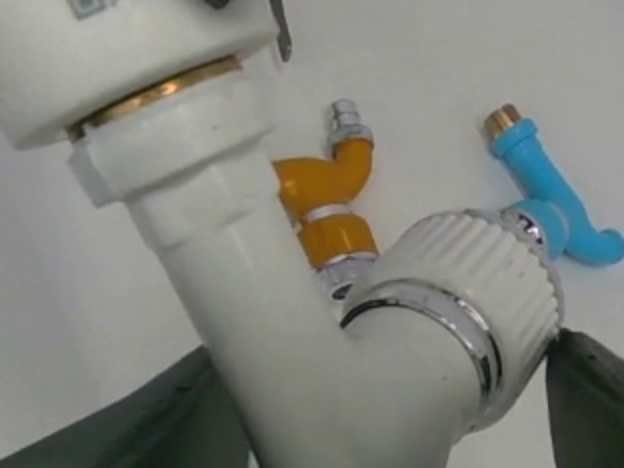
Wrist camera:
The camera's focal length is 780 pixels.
Input: Estimate how far from the lens point (527, 107) is.
Output: roughly 47.0 centimetres
Input: Camera-to-point (553, 369) range?
Output: roughly 14.0 centimetres
Input: depth of point (355, 89)
Output: roughly 42.8 centimetres
Input: Checking: how far is point (31, 183) from my camera right now?
Output: roughly 34.5 centimetres
